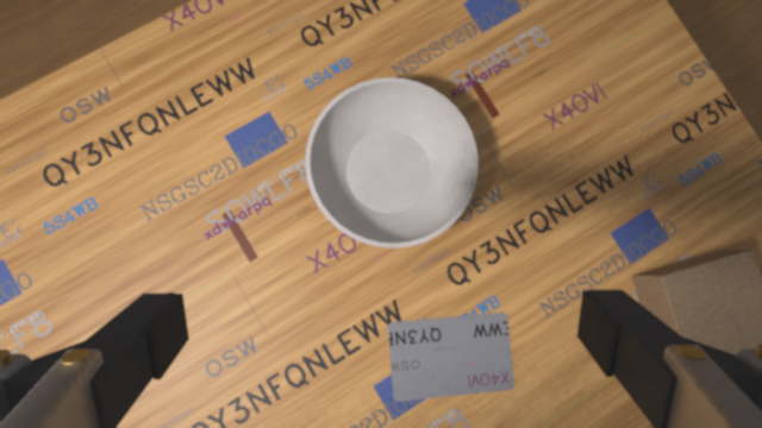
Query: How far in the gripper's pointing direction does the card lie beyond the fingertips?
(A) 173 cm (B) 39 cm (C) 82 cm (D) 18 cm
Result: D
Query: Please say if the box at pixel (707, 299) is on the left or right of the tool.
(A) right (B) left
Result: A
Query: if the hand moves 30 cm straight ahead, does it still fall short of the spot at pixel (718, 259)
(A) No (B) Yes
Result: A
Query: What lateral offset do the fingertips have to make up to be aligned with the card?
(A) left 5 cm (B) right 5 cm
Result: B
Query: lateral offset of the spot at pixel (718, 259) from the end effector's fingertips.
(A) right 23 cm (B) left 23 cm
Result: A
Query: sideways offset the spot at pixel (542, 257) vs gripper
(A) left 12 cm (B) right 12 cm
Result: B
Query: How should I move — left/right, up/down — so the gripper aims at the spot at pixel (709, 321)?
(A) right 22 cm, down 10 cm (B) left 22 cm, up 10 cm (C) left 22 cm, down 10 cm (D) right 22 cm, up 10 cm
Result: A
